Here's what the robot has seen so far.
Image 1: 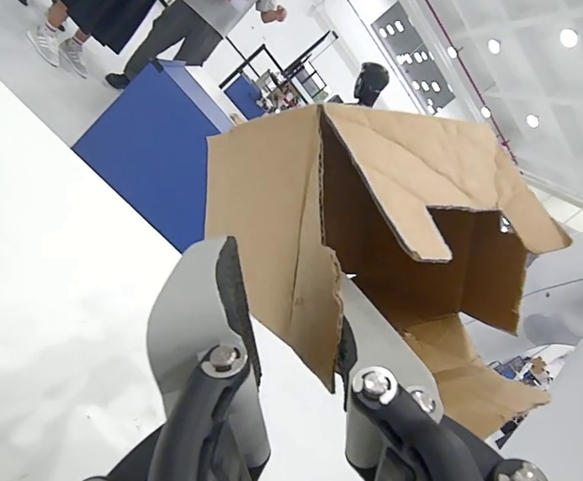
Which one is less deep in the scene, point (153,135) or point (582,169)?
Should be point (153,135).
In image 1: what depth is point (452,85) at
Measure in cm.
649.2 cm, roughly.
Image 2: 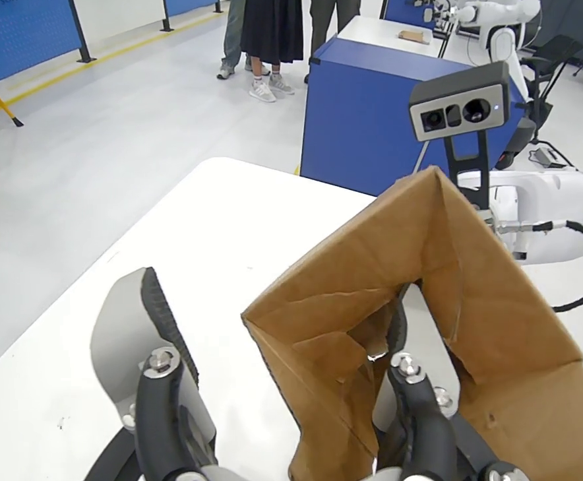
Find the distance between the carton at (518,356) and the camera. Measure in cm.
Depth: 10.4 cm.
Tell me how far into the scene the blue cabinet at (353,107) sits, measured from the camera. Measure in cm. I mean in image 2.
Estimated at 101.7 cm.
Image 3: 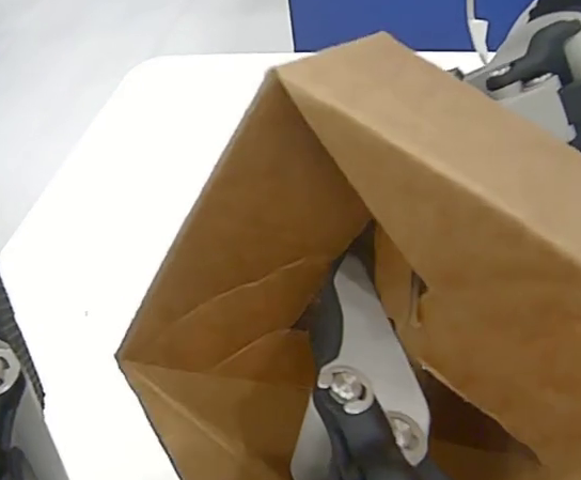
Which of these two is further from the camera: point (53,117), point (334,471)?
Point (53,117) is further away.
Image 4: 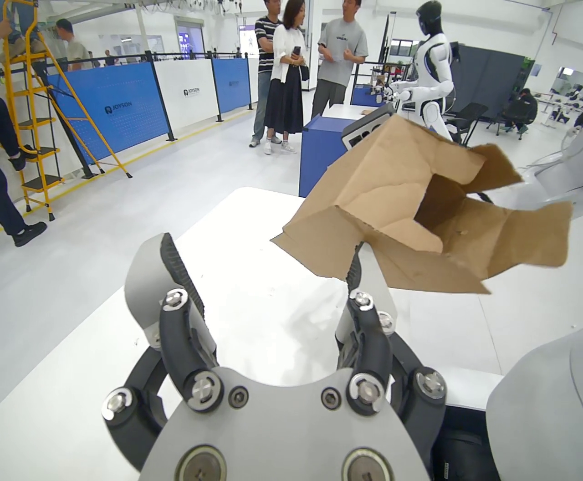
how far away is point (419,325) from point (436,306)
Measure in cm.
Close to 19.1 cm.
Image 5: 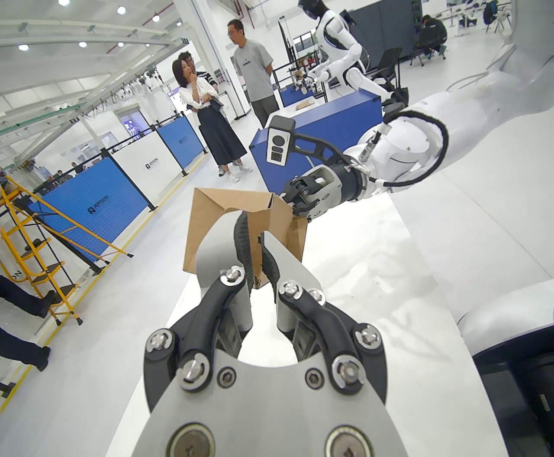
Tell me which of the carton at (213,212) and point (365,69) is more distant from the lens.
Point (365,69) is the more distant one.
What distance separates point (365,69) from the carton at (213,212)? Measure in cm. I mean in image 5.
Just about 255.7 cm.
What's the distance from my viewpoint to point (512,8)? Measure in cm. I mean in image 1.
463.9 cm from the camera.
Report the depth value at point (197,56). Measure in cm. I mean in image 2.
Its depth is about 350.0 cm.
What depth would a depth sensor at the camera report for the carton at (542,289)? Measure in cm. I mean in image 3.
Maybe 8.2 cm.
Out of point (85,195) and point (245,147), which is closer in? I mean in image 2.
Point (85,195), by the look of it.
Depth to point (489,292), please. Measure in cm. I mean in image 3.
Roughly 8.7 cm.
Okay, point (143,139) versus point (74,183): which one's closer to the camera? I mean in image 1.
I'd say point (74,183).
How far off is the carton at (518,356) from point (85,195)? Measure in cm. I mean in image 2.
About 200.6 cm.
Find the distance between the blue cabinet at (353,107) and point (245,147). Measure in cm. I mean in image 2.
~129.8 cm
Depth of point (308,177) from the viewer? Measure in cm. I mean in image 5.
25.4 cm, roughly.
